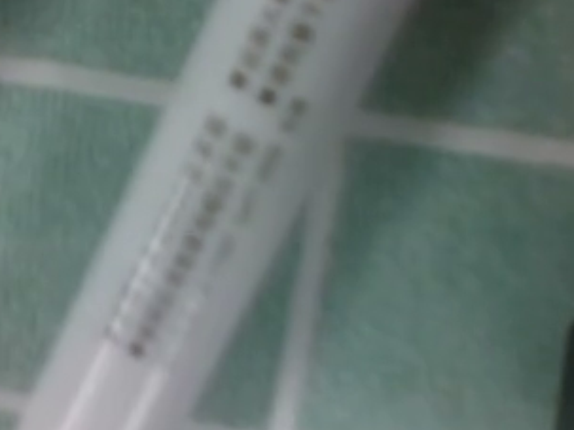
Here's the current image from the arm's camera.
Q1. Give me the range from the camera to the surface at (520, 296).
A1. 0.131 meters

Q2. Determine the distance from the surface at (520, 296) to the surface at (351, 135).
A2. 0.027 meters

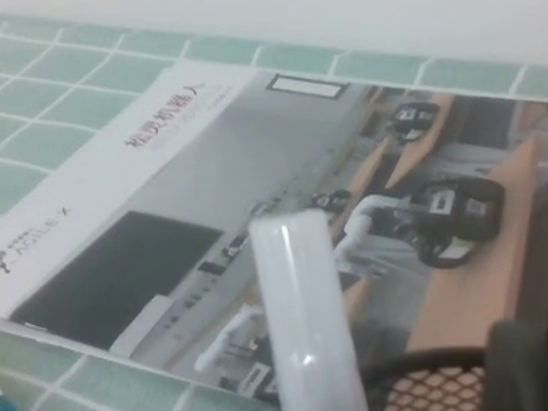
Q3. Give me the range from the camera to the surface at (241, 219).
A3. 0.408 meters

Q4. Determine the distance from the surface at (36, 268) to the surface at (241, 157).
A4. 0.118 meters

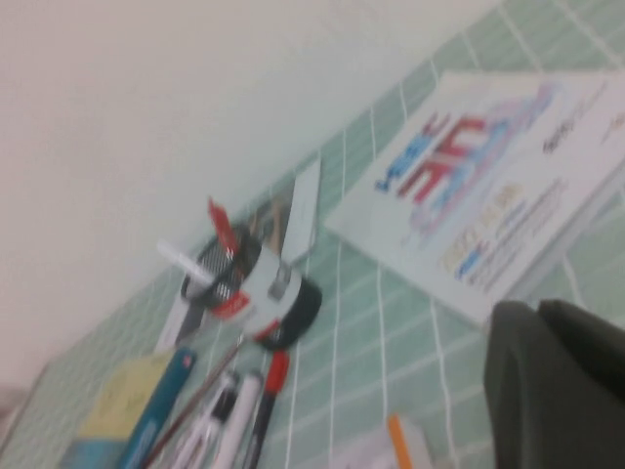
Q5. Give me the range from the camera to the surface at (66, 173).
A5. 0.886 meters

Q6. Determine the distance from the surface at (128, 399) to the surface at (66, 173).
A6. 0.375 meters

